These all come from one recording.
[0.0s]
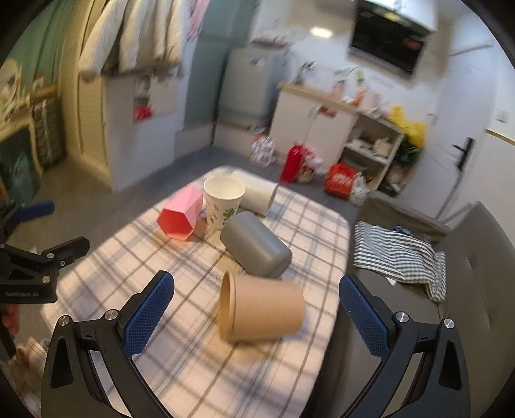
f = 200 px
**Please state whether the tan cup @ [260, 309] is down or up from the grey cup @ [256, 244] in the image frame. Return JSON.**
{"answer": "down"}

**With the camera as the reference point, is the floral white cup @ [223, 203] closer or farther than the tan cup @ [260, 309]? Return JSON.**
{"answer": "farther"}

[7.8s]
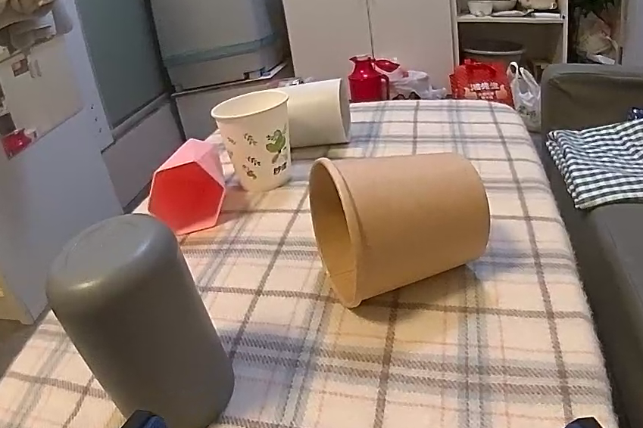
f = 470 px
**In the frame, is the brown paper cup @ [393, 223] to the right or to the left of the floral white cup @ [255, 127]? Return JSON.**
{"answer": "right"}

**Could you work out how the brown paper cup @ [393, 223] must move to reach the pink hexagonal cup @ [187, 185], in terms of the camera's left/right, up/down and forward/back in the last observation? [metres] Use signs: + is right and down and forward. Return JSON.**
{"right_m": -0.161, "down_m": -0.048, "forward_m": 0.116}

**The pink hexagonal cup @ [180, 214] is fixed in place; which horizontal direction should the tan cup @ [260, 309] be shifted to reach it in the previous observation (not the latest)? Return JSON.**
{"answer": "left"}

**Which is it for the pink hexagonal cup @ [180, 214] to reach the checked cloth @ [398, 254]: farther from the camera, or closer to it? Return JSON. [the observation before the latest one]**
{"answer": "farther"}

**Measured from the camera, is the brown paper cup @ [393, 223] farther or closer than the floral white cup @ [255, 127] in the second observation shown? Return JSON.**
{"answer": "closer"}

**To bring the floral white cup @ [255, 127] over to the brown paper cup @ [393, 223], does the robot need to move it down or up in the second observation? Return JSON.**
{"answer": "down"}

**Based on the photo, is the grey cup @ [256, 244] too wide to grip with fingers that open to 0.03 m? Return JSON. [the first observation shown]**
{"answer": true}

